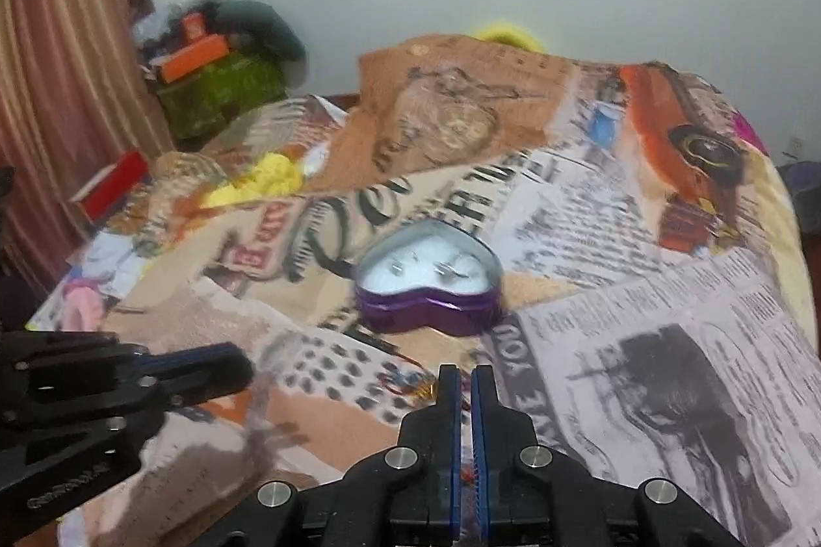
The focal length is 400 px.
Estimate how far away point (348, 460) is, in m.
0.18
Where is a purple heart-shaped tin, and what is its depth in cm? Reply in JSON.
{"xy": [431, 313], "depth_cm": 25.9}
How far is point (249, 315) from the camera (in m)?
0.28
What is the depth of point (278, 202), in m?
0.41
